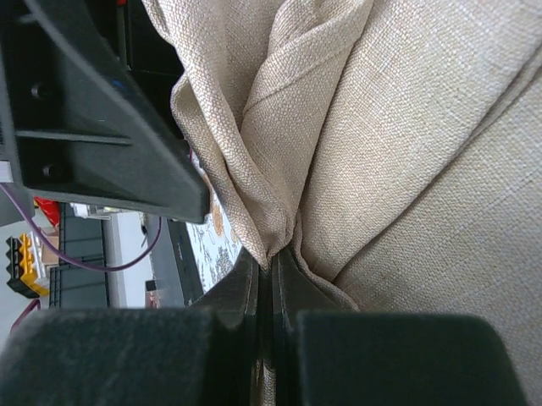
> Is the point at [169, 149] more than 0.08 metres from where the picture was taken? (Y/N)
Y
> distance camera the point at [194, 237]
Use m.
The depth is 0.391 metres.
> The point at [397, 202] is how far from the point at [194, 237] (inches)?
My estimate is 12.5 inches.
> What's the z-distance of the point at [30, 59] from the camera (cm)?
I'd say 11.7 centimetres.
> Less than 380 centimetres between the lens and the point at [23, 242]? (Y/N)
Y
